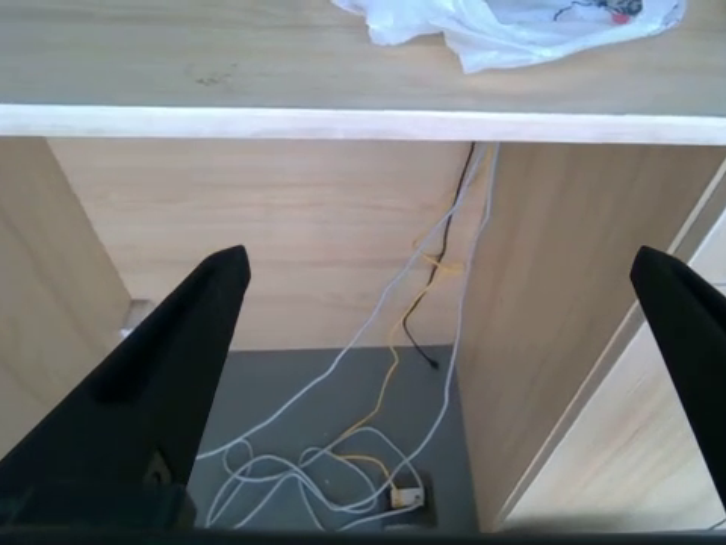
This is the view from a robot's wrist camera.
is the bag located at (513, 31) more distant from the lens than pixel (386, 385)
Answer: no
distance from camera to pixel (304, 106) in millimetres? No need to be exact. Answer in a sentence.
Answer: Pixel (304, 106) is at a depth of 295 millimeters.
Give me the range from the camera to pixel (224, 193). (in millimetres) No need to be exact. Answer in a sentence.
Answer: Judging by eye, pixel (224, 193) is 941 millimeters from the camera.
